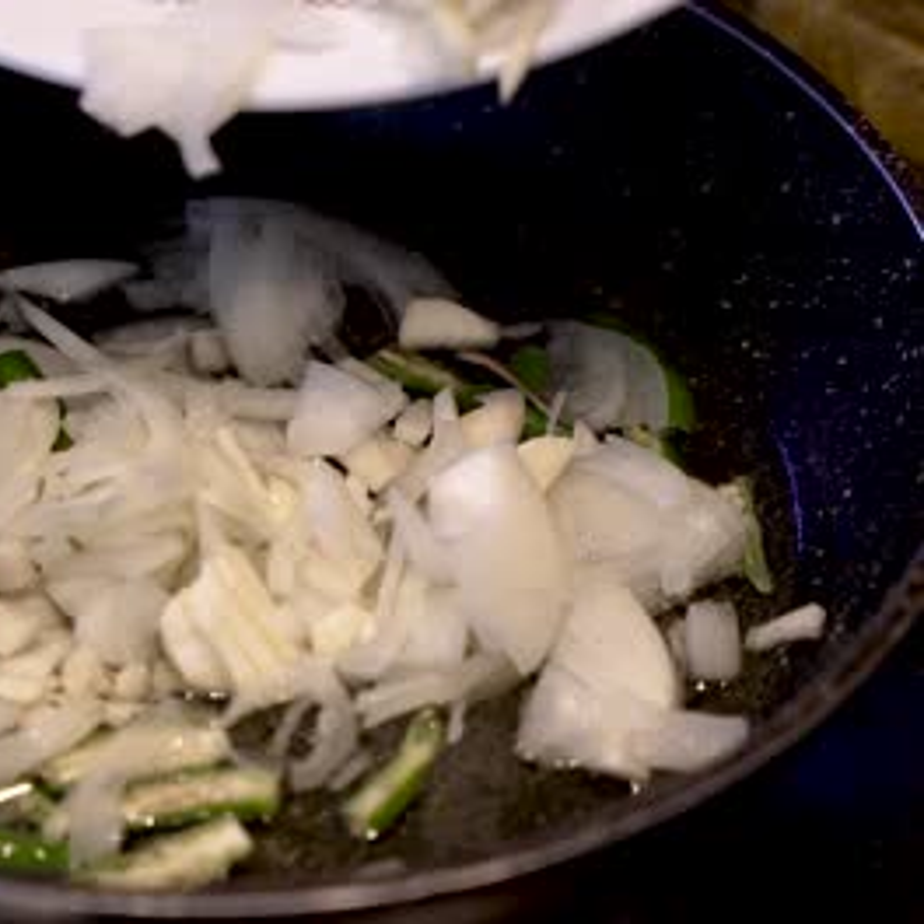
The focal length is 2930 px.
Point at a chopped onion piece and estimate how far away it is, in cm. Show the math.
Location: (502, 554)
Edges: (474, 453), (537, 666)
Span in the image = sqrt((537 - 474)^2 + (666 - 453)^2) = 222 px
True span ≈ 4.0 cm
Distance = focal length * true span / span in the image = 2930 * 4.0 / 222 = 52.8 cm
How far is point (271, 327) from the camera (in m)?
0.583
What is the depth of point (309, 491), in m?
0.547
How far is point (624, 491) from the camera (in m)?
0.548
